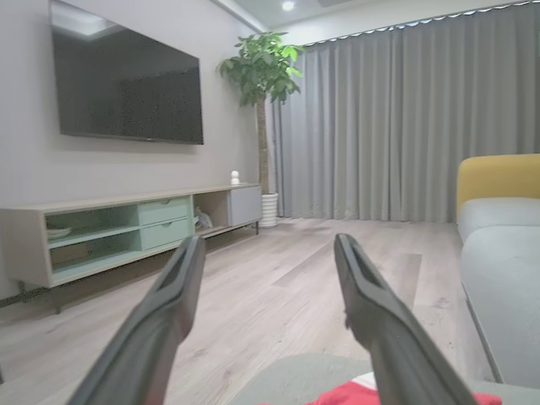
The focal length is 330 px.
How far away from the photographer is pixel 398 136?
3.511 m

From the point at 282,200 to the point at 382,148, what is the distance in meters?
1.335

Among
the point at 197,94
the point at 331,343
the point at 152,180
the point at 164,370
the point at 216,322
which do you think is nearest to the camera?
the point at 164,370

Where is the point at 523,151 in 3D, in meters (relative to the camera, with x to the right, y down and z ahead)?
(2.371, -0.477, 3.025)

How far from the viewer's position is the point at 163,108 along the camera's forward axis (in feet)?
7.858

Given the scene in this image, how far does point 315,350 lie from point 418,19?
3.476 meters

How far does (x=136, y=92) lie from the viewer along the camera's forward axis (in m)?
2.179

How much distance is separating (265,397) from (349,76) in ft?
12.443

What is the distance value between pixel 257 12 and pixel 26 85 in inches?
105.36

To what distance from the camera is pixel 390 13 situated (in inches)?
134.78

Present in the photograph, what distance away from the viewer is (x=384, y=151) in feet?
11.768

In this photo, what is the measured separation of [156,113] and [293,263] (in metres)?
1.429

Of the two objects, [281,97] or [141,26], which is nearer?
[141,26]

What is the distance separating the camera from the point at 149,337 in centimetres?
6.6

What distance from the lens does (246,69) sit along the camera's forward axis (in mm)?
3172

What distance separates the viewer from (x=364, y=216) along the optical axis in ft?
12.240

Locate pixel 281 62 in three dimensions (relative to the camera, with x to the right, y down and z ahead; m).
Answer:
(0.111, -1.374, 3.258)

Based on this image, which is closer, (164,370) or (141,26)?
(164,370)

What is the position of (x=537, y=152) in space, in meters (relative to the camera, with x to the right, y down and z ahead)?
(2.477, -0.467, 2.986)

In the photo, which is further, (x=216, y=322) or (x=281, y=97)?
(x=281, y=97)

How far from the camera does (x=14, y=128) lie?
64.23 inches

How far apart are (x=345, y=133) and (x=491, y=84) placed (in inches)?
56.91

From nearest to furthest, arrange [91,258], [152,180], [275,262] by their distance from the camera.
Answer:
[91,258] → [275,262] → [152,180]
